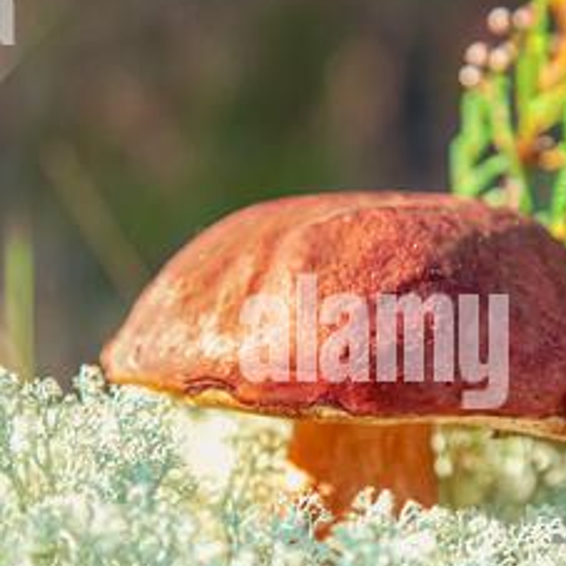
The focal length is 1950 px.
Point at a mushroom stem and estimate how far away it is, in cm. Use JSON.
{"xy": [365, 460], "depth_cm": 27.6}
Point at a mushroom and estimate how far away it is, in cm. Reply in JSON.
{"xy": [372, 273], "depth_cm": 25.2}
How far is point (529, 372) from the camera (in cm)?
25.3
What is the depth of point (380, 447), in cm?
27.7
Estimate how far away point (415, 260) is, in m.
0.25
